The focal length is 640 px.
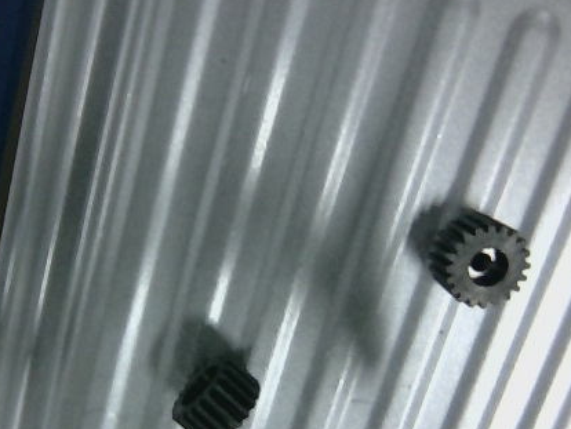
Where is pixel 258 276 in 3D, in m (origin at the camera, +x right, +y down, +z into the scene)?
(-0.007, 0.016, 0.166)

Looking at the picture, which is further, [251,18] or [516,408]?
[516,408]

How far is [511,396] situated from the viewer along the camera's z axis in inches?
6.99

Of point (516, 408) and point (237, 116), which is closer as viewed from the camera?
point (237, 116)

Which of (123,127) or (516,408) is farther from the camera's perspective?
(516,408)

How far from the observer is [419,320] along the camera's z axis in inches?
6.74

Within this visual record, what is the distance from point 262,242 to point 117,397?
0.059 meters

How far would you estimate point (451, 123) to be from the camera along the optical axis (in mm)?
162

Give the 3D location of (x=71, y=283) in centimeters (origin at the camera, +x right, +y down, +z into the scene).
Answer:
(-5.6, 1.8, 16.2)

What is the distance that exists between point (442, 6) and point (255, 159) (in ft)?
0.184

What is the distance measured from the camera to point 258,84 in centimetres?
15.6

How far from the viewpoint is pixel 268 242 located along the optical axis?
164mm

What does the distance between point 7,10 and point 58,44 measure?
0.048 feet

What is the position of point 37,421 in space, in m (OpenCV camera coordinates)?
(-0.068, 0.057, 0.169)

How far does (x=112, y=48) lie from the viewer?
15.2 centimetres

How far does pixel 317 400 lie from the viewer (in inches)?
6.84

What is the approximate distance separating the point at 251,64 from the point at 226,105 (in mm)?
11

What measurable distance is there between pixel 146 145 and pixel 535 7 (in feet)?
0.319

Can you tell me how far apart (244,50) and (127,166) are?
0.040 meters

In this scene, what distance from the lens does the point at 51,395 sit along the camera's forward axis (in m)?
0.168

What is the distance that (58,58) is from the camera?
15.1 centimetres
